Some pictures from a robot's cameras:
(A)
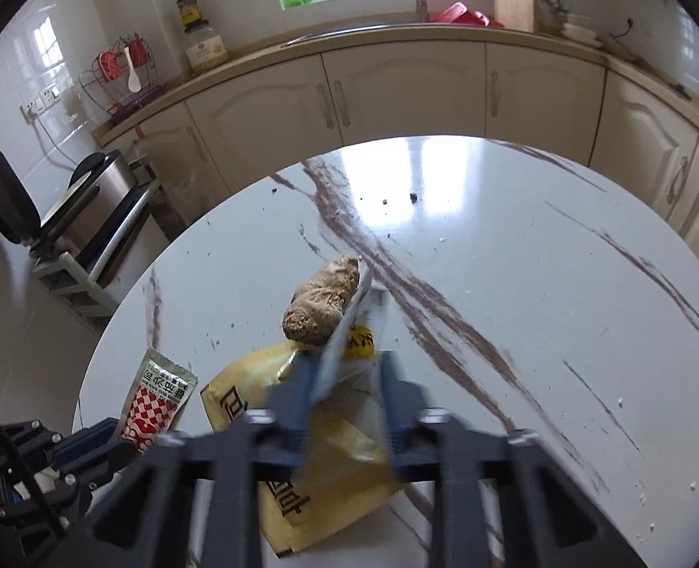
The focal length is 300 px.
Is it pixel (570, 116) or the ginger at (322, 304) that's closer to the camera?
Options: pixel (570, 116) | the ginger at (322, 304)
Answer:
the ginger at (322, 304)
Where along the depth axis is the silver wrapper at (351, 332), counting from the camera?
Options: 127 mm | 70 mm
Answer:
127 mm
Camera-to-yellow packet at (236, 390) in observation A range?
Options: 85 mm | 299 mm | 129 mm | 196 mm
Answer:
129 mm
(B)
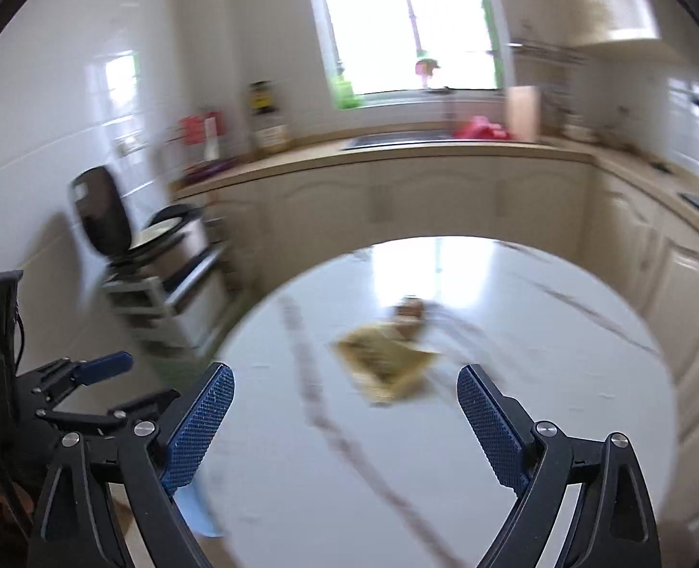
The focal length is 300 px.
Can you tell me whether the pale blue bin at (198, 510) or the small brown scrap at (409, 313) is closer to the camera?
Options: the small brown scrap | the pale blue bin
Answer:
the pale blue bin
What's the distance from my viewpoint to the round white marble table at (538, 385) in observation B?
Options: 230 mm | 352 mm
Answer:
230 mm
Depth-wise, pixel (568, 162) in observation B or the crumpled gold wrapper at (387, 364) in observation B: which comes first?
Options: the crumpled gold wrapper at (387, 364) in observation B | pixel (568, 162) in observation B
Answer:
the crumpled gold wrapper at (387, 364) in observation B
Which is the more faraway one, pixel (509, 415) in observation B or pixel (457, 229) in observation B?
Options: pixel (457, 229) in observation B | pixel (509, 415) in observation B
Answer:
pixel (457, 229) in observation B
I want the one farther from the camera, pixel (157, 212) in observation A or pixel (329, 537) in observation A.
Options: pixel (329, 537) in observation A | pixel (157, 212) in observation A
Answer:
pixel (157, 212) in observation A
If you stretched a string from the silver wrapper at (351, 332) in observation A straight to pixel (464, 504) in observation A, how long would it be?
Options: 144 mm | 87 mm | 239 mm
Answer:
87 mm
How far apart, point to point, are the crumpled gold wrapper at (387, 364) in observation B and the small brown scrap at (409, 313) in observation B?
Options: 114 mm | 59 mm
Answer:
59 mm
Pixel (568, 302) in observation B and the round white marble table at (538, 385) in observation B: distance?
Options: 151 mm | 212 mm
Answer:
151 mm
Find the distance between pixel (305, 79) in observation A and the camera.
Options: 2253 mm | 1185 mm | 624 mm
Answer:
624 mm
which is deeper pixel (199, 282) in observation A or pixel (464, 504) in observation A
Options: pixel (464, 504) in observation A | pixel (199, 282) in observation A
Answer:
pixel (199, 282) in observation A
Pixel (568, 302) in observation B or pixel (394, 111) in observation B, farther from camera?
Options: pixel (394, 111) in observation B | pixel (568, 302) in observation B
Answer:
pixel (394, 111) in observation B
